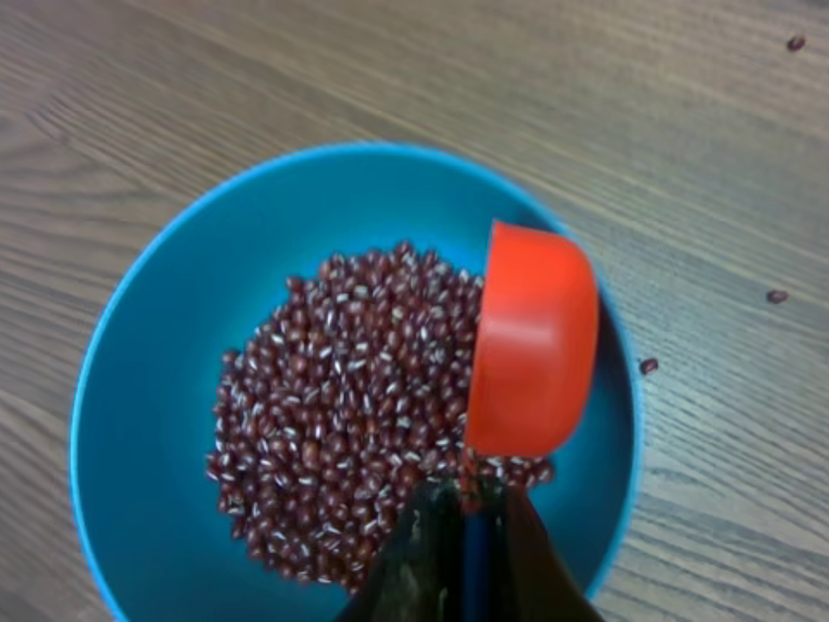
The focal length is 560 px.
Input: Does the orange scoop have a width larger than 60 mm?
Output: no
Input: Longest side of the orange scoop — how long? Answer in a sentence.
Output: The longest measurement of the orange scoop is around 55 mm.
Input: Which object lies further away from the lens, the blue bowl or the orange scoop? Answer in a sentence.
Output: Between the blue bowl and the orange scoop, the one lying at greater depth is the blue bowl.
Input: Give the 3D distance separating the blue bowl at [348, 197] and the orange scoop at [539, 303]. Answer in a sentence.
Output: Going straight from the blue bowl at [348, 197] to the orange scoop at [539, 303] covers 99 mm.
